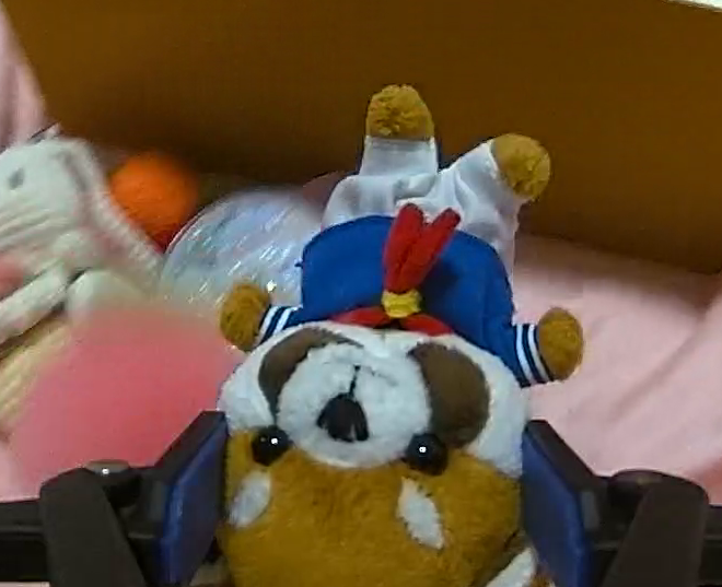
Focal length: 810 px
<question>Depth of the sailor suit located at (464, 286) from the viewer (cm)? Reply in plain English. Answer 'none' if you can't see it.</question>
<answer>The distance from the camera to the sailor suit located at (464, 286) is 15.6 centimeters.</answer>
<question>If I'm looking through this camera, how far away is point (171, 229) (cm)? Reply in plain English.</question>
<answer>The photo places point (171, 229) at a depth of 30.6 centimeters.</answer>
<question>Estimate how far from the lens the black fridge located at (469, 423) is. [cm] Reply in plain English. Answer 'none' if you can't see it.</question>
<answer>none</answer>
